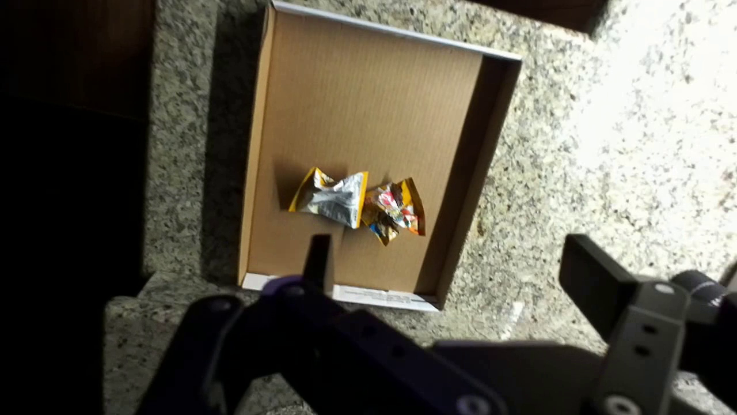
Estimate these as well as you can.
Q1. Where in the image can you see the box?
A1. (373, 86)

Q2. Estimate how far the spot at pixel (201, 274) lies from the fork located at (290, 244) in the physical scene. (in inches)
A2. I can't see the fork here.

Q3. Between the spot at pixel (411, 320) and the spot at pixel (530, 164), how far is it (inches)?
A3. About 12 in.

